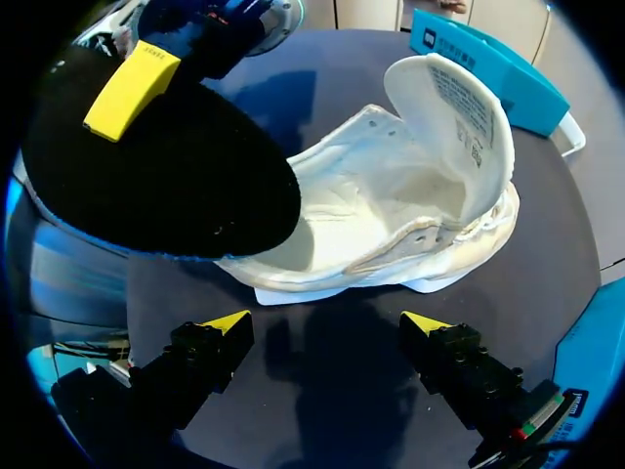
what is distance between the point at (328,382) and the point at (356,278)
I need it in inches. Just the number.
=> 4.9
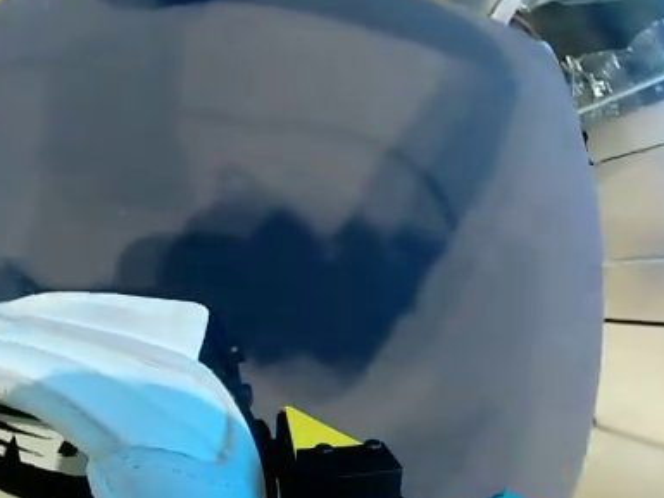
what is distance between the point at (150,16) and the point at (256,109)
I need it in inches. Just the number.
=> 5.9
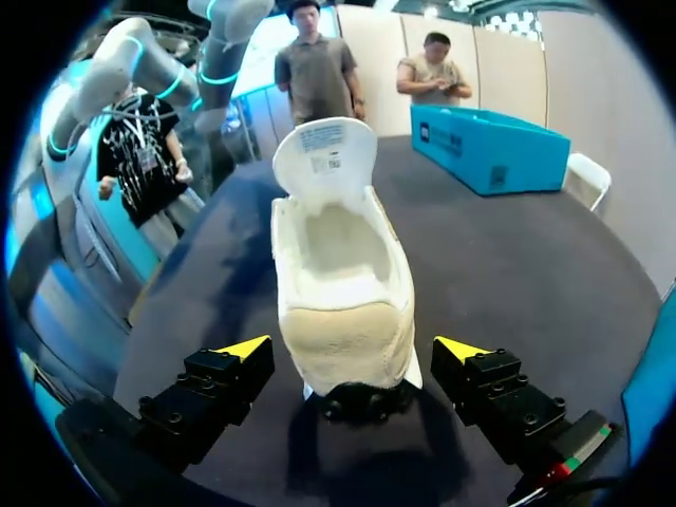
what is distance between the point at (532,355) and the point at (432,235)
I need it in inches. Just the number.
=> 7.9
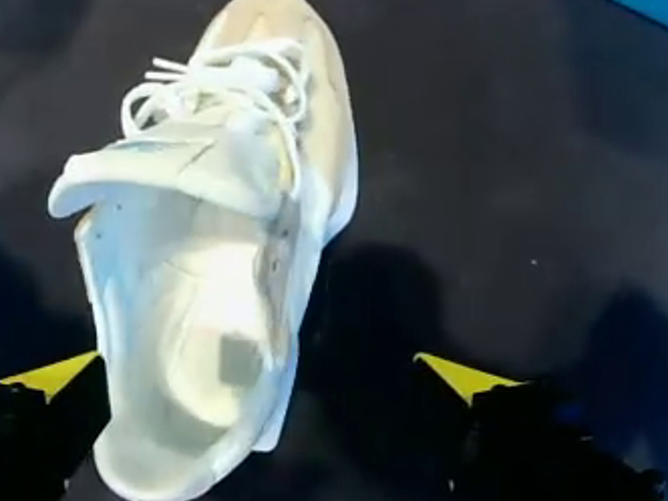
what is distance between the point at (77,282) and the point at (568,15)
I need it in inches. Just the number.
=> 17.2
